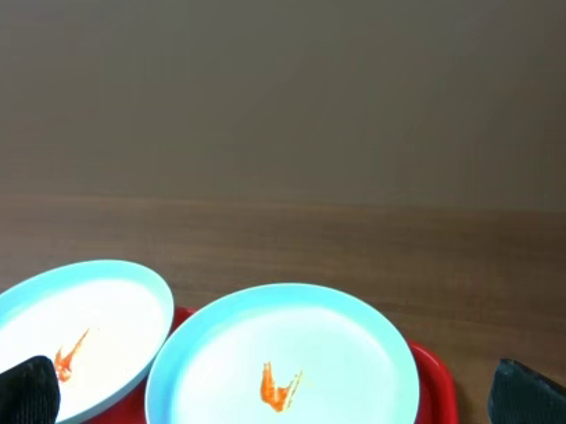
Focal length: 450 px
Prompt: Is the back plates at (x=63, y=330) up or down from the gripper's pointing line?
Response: Go down.

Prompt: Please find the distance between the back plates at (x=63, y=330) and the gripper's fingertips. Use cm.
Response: 35.3 cm from the fingertips.

